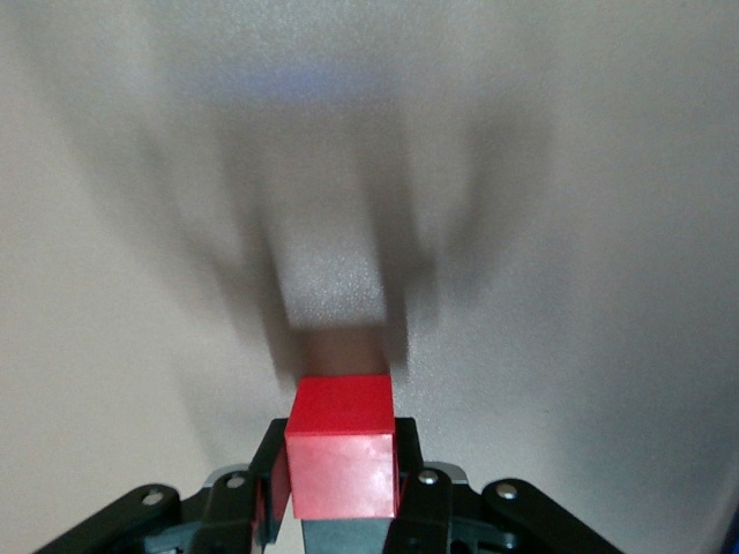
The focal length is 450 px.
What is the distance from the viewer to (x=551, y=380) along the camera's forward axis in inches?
6.98

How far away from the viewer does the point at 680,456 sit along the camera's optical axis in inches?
7.92

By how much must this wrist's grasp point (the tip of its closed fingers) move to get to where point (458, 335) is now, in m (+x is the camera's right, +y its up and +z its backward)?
(0.043, 0.039, -0.002)

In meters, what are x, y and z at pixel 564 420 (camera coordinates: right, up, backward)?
(0.081, -0.060, -0.188)

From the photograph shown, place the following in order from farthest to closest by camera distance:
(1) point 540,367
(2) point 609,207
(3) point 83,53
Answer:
(1) point 540,367
(2) point 609,207
(3) point 83,53

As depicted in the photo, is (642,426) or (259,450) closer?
(259,450)

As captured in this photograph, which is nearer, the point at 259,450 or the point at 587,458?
the point at 259,450

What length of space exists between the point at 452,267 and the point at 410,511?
8.1cm

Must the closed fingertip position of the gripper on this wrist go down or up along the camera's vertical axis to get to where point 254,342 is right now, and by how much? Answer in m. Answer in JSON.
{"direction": "up", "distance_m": 0.037}

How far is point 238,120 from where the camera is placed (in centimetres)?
12.9

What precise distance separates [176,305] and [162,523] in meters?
0.072

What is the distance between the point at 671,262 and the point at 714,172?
32 mm

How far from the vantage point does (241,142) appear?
5.18 inches

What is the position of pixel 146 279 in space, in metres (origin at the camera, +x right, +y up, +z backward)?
(-0.076, 0.000, -0.149)

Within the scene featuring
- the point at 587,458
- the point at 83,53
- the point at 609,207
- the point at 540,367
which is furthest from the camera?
the point at 587,458

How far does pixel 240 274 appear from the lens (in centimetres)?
15.0

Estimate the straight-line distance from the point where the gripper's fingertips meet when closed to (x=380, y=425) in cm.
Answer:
3.2

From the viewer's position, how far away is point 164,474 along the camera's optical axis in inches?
7.46

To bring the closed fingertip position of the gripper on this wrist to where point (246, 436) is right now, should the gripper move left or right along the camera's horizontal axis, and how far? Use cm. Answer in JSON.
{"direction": "left", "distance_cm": 4.1}

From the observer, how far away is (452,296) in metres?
0.158

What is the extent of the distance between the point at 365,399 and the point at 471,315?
48mm

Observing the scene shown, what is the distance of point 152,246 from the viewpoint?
0.144 meters

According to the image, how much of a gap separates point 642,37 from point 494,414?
0.140 metres

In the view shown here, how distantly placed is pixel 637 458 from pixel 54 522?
0.264 m

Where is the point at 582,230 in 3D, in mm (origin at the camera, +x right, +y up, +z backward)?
(71, 16, -149)

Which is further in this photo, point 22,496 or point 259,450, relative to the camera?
point 22,496

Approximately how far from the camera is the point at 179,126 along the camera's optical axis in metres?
0.129
